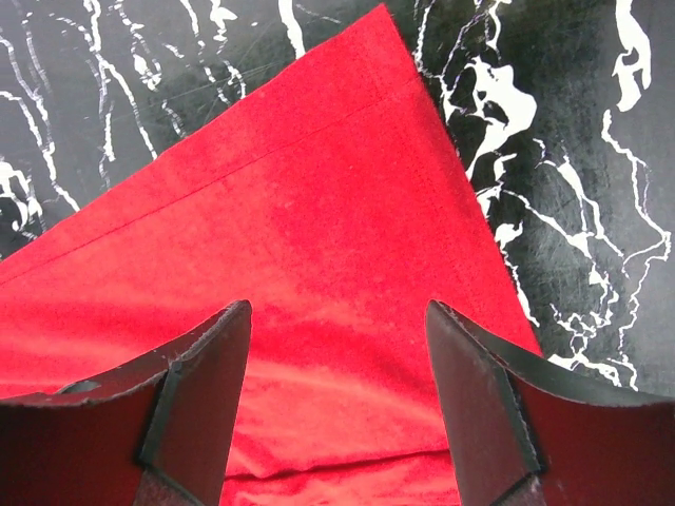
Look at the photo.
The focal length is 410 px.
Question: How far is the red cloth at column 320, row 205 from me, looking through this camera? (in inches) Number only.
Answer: 8.9

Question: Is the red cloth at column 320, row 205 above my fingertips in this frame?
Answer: yes

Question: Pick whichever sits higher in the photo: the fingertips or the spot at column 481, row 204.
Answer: the spot at column 481, row 204

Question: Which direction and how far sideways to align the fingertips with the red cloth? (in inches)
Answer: 0.4 left

